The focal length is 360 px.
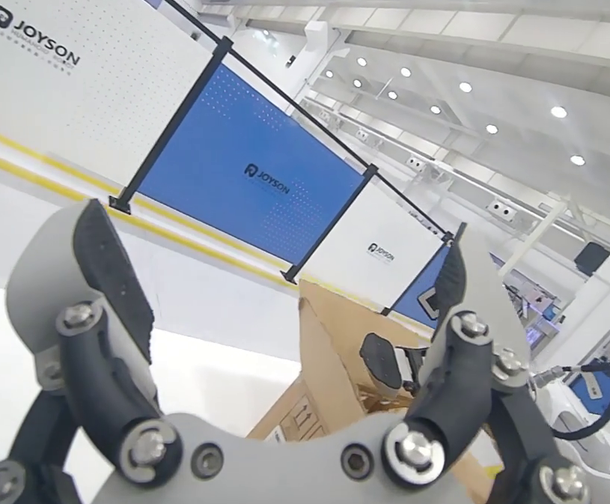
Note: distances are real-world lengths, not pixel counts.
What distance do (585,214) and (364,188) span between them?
6725 mm

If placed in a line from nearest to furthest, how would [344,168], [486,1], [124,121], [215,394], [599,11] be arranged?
[215,394]
[124,121]
[344,168]
[599,11]
[486,1]

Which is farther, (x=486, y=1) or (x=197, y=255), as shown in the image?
(x=486, y=1)

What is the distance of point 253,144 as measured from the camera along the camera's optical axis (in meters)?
2.257

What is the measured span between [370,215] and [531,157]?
22.843 ft

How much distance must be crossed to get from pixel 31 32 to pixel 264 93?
1244 mm

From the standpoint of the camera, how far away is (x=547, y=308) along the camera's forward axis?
6477mm

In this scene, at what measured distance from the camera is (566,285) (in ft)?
22.957

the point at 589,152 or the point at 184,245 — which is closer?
the point at 184,245

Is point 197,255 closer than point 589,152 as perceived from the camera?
Yes

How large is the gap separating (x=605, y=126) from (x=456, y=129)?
10.329 ft

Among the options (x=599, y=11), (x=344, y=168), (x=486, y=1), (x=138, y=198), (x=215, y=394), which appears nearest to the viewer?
(x=215, y=394)

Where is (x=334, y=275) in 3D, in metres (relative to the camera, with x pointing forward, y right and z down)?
(3.308, 0.267, 0.203)

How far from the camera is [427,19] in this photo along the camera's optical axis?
809.0 cm

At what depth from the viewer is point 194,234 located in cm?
243.9

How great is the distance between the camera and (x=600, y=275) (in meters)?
5.898

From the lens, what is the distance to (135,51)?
1686 millimetres

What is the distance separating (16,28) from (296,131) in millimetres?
1587

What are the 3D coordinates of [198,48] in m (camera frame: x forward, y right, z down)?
(1.795, -0.577, -1.109)

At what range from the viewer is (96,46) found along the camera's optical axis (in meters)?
1.604

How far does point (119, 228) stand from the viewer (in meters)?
1.921

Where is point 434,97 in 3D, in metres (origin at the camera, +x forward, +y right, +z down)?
(8.945, 3.343, -3.963)

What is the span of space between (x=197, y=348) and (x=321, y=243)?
2435 millimetres
